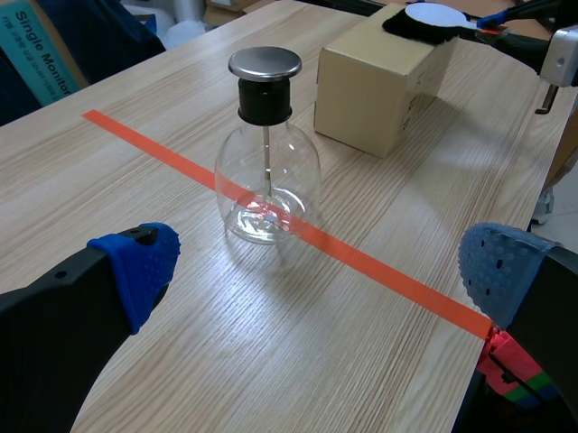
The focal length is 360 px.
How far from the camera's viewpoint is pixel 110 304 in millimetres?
84

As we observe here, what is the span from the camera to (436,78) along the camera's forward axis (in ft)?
1.467

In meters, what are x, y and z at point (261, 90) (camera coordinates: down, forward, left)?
(-0.088, 0.234, 0.020)

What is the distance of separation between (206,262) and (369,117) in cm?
23.0

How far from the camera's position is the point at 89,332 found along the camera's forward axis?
7.7 cm

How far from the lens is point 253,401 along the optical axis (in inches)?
9.48

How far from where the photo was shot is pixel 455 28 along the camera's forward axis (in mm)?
383

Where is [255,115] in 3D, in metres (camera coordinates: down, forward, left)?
(-0.076, 0.250, 0.026)

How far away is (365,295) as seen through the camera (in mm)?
294

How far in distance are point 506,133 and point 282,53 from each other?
1.113 ft

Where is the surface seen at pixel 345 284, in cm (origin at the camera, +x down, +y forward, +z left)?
(5.1, 30.0, -4.5)

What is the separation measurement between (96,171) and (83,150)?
5.0cm

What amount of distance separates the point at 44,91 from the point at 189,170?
32.2cm

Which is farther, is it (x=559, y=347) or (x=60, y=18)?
(x=60, y=18)

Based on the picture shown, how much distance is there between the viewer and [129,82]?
1.723 ft

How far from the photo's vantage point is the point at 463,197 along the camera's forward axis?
0.368 metres

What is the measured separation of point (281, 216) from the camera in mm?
301

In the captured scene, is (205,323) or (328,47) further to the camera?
(328,47)

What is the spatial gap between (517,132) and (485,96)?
89 mm

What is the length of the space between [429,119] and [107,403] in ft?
1.507

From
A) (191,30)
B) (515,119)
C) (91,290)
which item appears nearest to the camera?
(91,290)

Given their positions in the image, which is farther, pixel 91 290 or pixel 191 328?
pixel 191 328

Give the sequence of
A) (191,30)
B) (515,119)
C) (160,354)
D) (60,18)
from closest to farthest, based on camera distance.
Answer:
(160,354)
(515,119)
(60,18)
(191,30)
